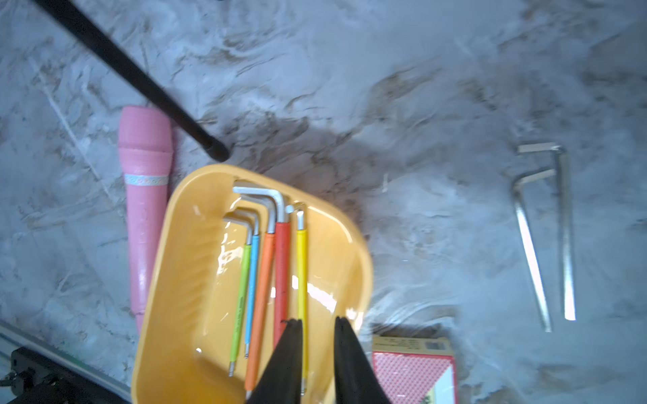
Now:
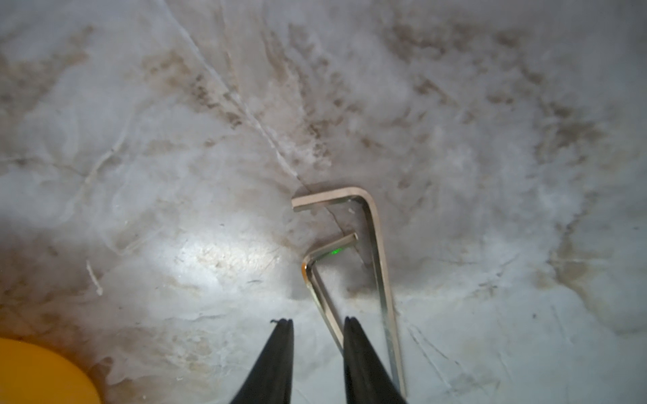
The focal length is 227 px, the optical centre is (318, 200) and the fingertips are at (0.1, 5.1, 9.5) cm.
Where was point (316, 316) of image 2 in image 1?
[513, 226]
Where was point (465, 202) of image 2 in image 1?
[625, 160]
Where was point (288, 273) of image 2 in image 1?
[500, 193]
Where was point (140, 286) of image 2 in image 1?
[408, 189]
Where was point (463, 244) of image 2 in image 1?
[624, 188]
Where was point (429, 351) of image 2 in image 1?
[595, 271]
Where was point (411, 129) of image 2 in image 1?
[591, 117]
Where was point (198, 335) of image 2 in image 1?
[430, 228]
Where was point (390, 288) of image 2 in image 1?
[570, 213]
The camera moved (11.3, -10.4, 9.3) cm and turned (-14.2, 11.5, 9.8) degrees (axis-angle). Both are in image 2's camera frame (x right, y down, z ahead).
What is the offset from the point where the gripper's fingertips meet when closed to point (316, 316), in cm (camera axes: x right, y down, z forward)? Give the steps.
In image 1: (513, 226)
Lens distortion: small
With the camera's turn undone = (513, 226) rotated by (14.2, -11.5, -9.8) degrees = (444, 144)
Shift in y = 144 - 316 = -172 px
Pixels from centre = 144 - 200 = -56 px
Depth = (focal length · move down - pixels from centre · move ahead) / shift = (227 · (-10.4) - (-56) · 9.3) / (-172) = (-2360.8 - (-520.8)) / (-172) = -1840 / (-172) = 10.7 cm
Right of the camera ≈ -0.1 cm
Down from the camera ≈ 5.1 cm
Offset = (right, down, depth) - fingertips = (-0.1, 5.1, 10.7) - (0.1, 5.1, 9.5) = (-0.2, 0.0, 1.2) cm
Between the fingers? maybe
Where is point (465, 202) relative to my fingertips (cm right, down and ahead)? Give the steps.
In image 1: (625, 160)
Lens distortion: small
With the camera's turn undone = (625, 160) rotated by (14.2, -11.5, -9.8) degrees = (530, 70)
Shift in y = 70 - 202 = -132 px
Pixels from centre = 70 - 200 = -130 px
Depth = (focal length · move down - pixels from centre · move ahead) / shift = (227 · (-10.4) - (-130) · 9.3) / (-132) = (-2360.8 - (-1209)) / (-132) = -1151.8 / (-132) = 8.7 cm
Right of the camera = (x - centre x) · depth / focal length = (465 - 318) · 8.7 / 227 = 5.6 cm
Down from the camera = (y - centre y) · depth / focal length = (202 - 200) · 8.7 / 227 = 0.1 cm
Offset = (right, down, depth) - fingertips = (5.6, 0.1, 8.7) - (0.1, 5.1, 9.5) = (5.5, -5.0, -0.8) cm
Between the fingers? no
